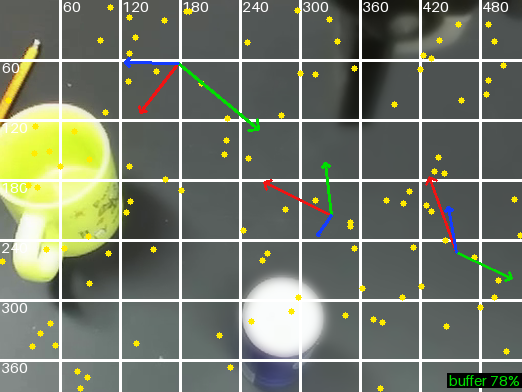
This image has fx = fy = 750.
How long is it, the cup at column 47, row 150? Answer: around 123 mm
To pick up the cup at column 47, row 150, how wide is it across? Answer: around 81 mm
